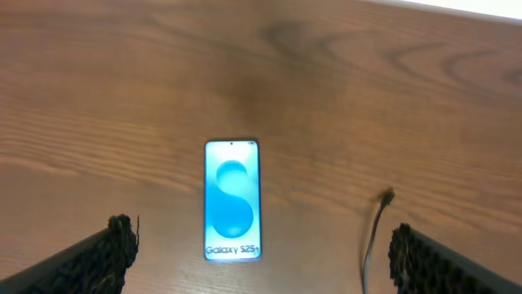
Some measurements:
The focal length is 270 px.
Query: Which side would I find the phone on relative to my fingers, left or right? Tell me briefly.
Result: The answer is left.
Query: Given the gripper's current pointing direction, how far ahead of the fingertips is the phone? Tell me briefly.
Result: Roughly 0.23 meters.
